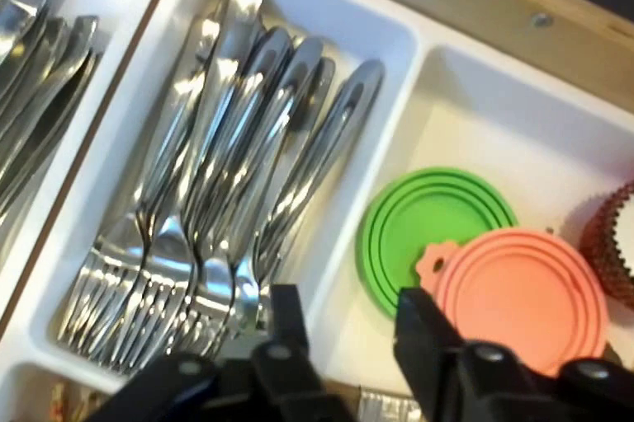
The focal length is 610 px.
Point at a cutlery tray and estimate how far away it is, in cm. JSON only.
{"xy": [400, 105], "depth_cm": 30.0}
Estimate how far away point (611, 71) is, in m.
0.326
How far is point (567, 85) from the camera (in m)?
0.315
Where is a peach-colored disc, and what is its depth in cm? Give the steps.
Pixel: (519, 300)
Edge pixels: (426, 247), (607, 332)
Apparent size = √((607 - 426)² + (332 - 247)²) = 200 px
Real size ≈ 10.2 cm
Distance from the camera = focal length × real size / apparent size = 610 × 10.2 / 200 = 31.1 cm
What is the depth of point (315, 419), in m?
0.098
